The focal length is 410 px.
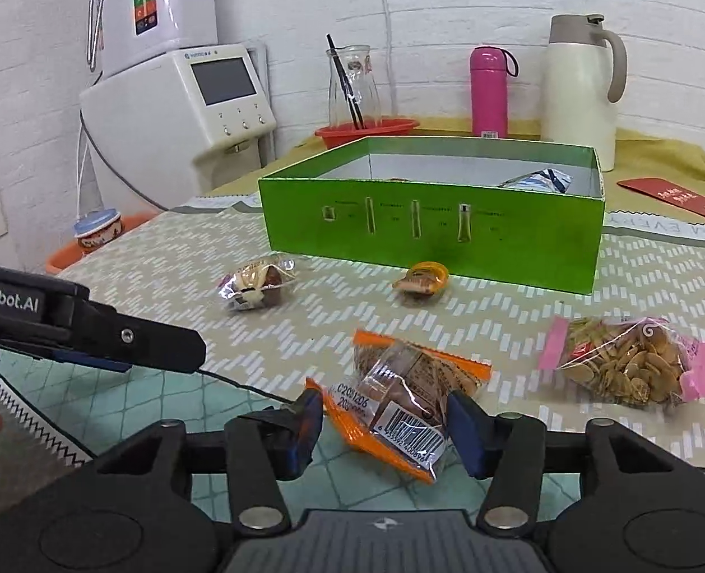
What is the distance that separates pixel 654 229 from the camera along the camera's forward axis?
33.9cm

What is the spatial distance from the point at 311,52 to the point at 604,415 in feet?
2.832

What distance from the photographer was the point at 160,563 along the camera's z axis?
0.044 metres

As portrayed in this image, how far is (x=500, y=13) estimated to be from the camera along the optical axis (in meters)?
0.603

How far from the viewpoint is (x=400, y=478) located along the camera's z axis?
15.6 cm

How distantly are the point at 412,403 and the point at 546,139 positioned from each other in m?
0.618

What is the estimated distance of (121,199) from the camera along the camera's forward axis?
897mm

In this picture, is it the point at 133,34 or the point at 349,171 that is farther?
the point at 133,34

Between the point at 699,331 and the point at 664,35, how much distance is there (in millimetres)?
639

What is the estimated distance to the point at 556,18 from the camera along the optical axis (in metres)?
0.504

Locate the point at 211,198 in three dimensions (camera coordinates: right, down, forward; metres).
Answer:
(-0.219, -0.136, 0.613)

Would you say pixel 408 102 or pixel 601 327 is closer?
pixel 601 327

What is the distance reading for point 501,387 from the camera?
0.636ft

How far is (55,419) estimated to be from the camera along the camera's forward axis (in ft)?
0.670

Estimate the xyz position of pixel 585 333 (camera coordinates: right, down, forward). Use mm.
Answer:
(113, 23, 180)

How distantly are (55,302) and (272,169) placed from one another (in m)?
0.683
